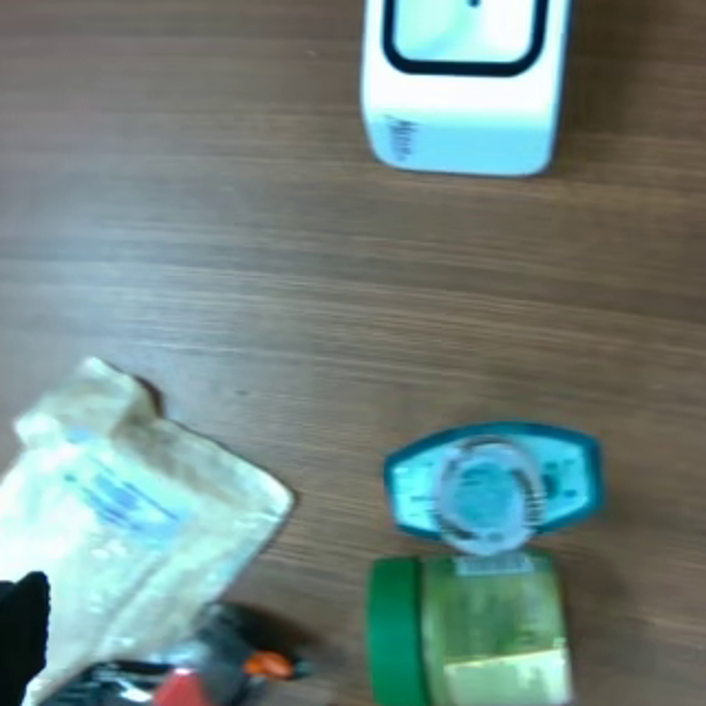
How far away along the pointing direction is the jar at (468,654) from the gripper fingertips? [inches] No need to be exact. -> 6 in
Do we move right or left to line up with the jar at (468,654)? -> right
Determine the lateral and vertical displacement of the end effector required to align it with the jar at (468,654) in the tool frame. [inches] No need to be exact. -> right: 1 in; down: 6 in
